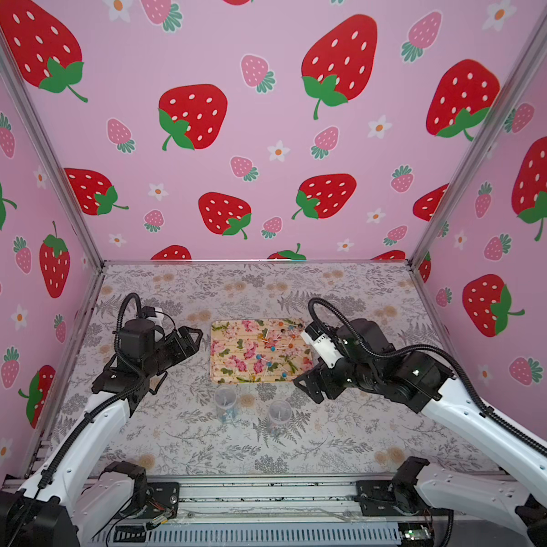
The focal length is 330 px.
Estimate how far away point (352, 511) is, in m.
0.742
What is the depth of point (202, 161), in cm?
96.4
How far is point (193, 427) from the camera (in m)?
0.865
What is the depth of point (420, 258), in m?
1.239
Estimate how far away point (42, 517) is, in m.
0.389
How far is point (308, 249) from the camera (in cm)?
123.7
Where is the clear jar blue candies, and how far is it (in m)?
(227, 405), 0.794 m
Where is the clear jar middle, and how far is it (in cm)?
(280, 411), 91.4 cm
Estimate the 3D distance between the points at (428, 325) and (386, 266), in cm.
26.9
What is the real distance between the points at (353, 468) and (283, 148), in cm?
86.0
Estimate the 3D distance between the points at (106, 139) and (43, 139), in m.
0.161
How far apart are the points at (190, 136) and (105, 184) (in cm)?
31.6
